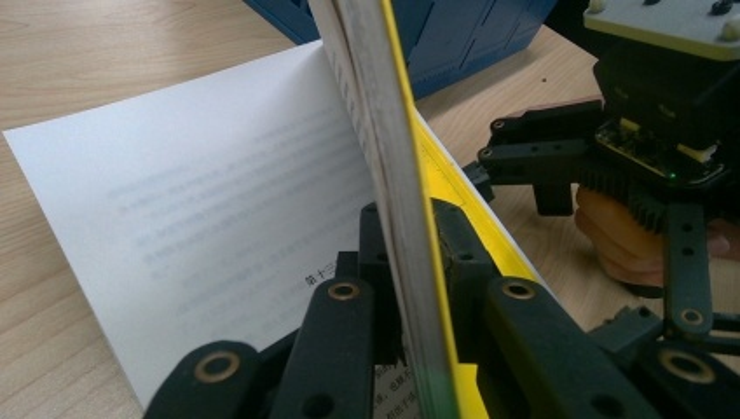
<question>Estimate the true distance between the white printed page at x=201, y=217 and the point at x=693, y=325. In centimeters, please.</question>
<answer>approx 16.6 centimeters</answer>
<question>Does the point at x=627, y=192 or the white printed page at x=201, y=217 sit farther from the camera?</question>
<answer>Probably the point at x=627, y=192.</answer>
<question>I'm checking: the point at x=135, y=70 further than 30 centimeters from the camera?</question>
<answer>No.</answer>
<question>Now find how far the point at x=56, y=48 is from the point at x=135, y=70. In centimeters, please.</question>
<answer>Roughly 4.0 centimeters in a straight line.</answer>
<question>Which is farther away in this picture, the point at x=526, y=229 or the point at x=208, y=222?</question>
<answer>Looks like the point at x=526, y=229.</answer>
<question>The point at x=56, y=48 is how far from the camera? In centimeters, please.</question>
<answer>20.4 centimeters.</answer>
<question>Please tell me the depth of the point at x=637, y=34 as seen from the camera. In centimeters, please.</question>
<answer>Roughly 12.6 centimeters from the viewpoint.</answer>
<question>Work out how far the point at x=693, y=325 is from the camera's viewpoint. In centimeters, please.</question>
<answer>11.5 centimeters or so.</answer>
